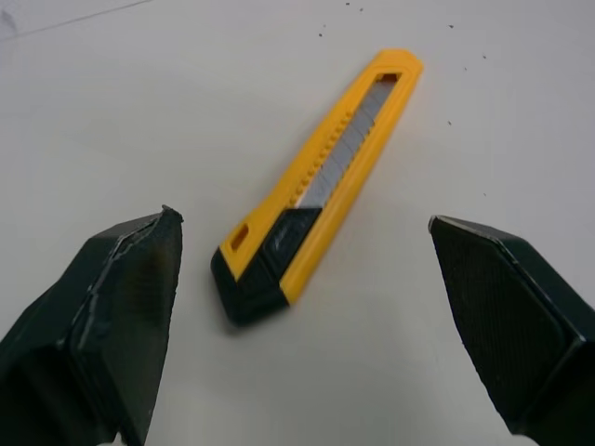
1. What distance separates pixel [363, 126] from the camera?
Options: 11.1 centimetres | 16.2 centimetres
16.2 centimetres
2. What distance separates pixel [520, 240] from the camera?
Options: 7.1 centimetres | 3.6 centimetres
7.1 centimetres
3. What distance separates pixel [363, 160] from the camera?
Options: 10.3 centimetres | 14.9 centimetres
14.9 centimetres
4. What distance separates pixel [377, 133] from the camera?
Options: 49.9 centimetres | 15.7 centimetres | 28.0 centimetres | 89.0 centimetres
15.7 centimetres
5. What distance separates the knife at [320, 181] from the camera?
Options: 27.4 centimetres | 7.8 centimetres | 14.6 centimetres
14.6 centimetres
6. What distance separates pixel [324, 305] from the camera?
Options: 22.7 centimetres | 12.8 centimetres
12.8 centimetres
